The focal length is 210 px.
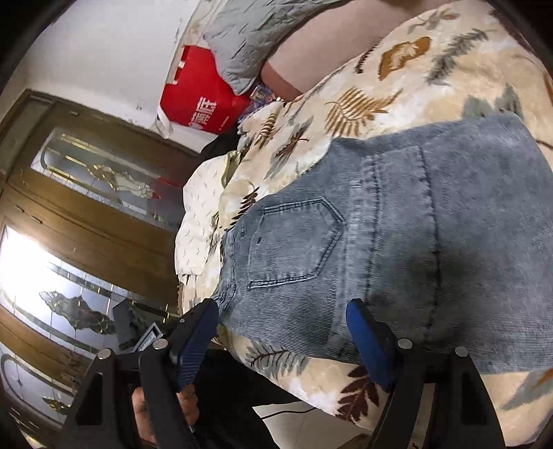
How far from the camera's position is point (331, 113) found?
0.33 metres

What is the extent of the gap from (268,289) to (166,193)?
123.2 centimetres

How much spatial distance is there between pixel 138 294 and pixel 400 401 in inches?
51.60

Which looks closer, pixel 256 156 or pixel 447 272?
pixel 447 272

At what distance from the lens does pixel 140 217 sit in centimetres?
106.3

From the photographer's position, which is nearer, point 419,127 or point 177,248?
point 419,127

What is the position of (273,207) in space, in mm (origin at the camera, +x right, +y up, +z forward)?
(-9, 49, 289)

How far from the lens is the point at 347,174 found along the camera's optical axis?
21.7 cm

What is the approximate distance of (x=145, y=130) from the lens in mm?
1071

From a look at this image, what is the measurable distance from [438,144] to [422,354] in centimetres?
16.0

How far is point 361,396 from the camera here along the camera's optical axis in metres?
0.13

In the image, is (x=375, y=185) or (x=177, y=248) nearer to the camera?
(x=375, y=185)

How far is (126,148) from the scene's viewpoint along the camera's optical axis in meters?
1.01

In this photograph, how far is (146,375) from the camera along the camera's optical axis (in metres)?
0.05

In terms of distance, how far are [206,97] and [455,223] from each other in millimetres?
809

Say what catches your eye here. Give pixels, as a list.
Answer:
- wooden glazed door [86,207]

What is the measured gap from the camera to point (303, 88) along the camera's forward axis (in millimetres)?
537

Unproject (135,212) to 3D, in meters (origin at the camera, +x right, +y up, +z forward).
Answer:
(-0.863, 0.183, 1.046)
